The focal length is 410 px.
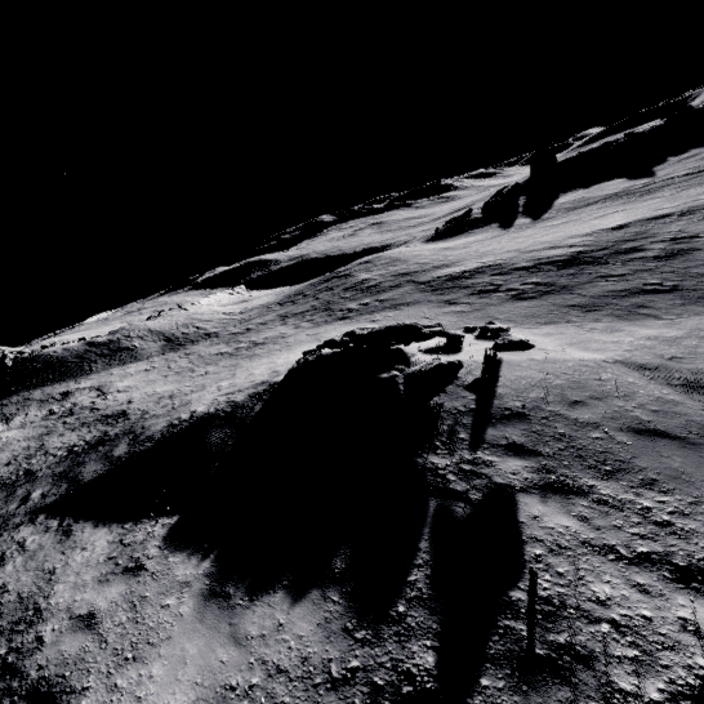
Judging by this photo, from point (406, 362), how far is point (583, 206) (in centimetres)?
3008

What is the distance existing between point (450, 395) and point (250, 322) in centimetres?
2385

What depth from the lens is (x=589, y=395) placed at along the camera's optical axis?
30.3ft

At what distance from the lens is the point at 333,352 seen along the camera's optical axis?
12417mm

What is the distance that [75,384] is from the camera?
27.9m

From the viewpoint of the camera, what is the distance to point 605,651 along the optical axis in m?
4.60

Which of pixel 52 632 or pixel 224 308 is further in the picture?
pixel 224 308

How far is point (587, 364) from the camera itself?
10.3 meters

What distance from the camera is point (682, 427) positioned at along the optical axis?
316 inches

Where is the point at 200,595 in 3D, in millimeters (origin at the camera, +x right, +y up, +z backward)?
(-2515, -4007, -6758)

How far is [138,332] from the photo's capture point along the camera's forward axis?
35.3m

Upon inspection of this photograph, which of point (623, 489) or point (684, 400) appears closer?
point (623, 489)

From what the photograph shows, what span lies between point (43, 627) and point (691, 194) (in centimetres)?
3350

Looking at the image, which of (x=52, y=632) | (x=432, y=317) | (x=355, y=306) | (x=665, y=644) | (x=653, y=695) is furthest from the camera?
(x=355, y=306)

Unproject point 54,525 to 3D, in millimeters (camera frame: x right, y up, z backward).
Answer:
(-7668, -4454, -10356)

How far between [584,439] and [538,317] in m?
6.88

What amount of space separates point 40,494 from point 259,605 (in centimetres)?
1073

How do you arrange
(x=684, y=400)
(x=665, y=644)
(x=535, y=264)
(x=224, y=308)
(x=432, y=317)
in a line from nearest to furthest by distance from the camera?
(x=665, y=644) < (x=684, y=400) < (x=432, y=317) < (x=535, y=264) < (x=224, y=308)

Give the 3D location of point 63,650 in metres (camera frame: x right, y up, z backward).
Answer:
(-4.57, -4.72, -6.40)

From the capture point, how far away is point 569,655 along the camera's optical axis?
458 cm

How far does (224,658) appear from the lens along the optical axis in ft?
18.4

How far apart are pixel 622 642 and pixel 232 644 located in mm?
4850

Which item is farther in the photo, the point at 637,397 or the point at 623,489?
the point at 637,397
